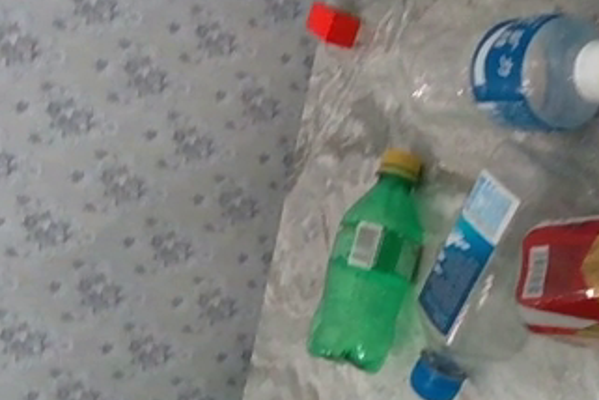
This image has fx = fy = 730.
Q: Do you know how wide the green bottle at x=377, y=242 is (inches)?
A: About 2.4 inches
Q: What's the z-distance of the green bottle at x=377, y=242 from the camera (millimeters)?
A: About 511 millimeters
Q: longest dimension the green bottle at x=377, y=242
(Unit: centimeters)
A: About 15.8 centimeters
